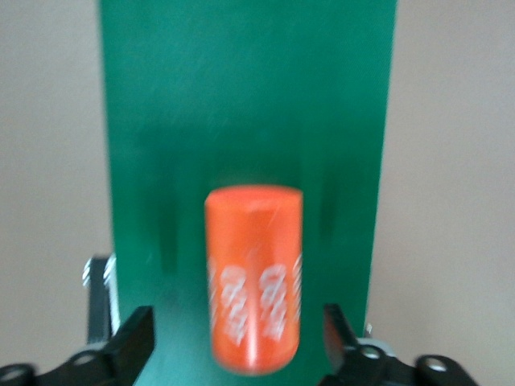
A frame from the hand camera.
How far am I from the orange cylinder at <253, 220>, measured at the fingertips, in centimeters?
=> I'd put it at 6.4 cm.
